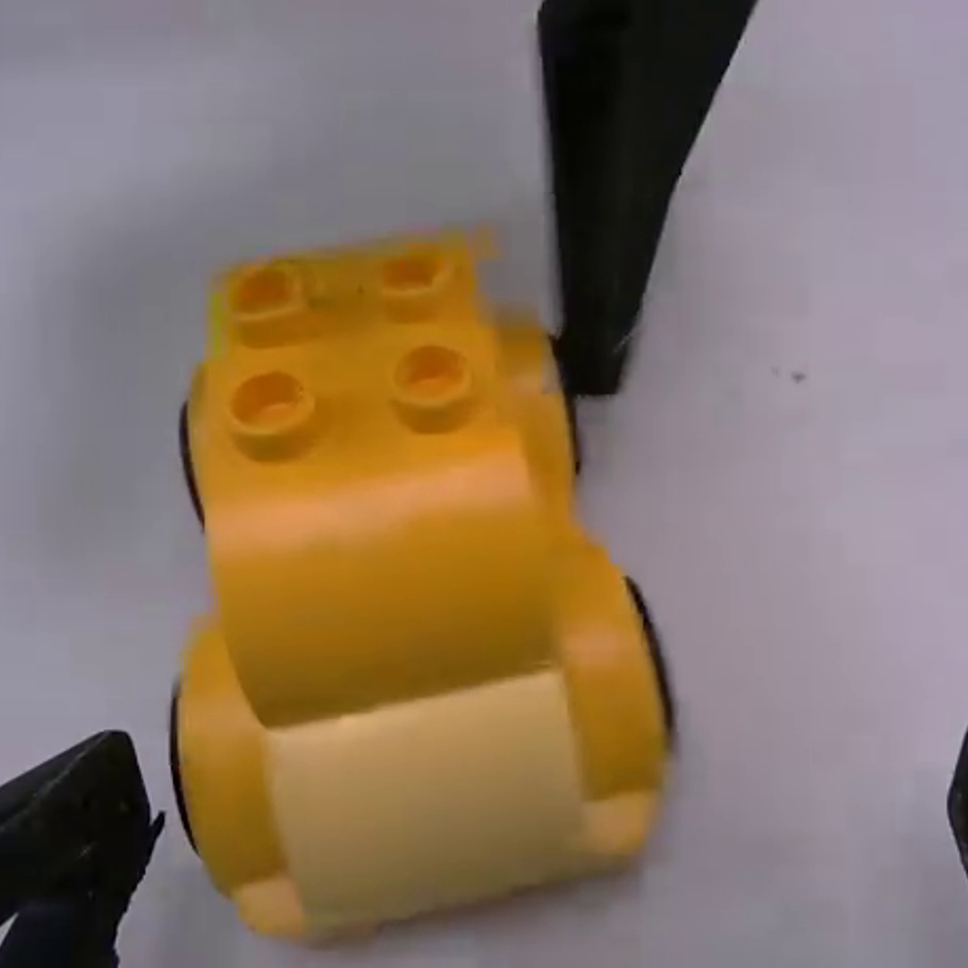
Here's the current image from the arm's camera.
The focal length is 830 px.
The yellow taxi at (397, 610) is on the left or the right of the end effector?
Left
